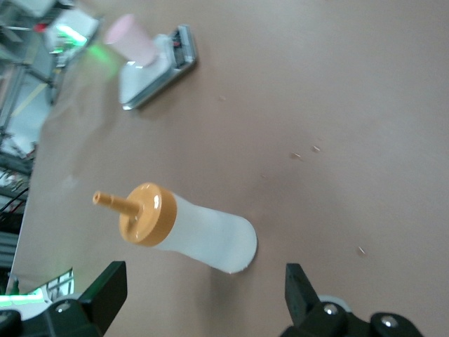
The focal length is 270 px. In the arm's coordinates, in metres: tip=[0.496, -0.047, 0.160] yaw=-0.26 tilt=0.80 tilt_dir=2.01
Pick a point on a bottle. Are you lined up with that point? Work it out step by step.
Bottle: pixel (159, 220)
Going straight down, the gripper lands at: (301, 283)
Gap right in the picture ≈ -0.055 m
Gap up in the picture ≈ 0.041 m
Picture right, in the arm's axes = (cos(yaw), sin(yaw)) = (cos(-0.26), sin(-0.26)) = (0.966, -0.257)
Picture up, in the arm's axes = (-sin(yaw), cos(yaw)) = (0.257, 0.966)
Move = gap right × picture right + gap up × picture up = -0.055 × (0.966, -0.257) + 0.041 × (0.257, 0.966) = (-0.043, 0.054) m
Target = tip + move = (0.496, -0.047) + (-0.043, 0.054) = (0.453, 0.007) m
Length of the move = √((-0.043)² + 0.054²) = 0.069 m
Lined up (within 0.02 m)? 0.069 ≥ 0.02, so no
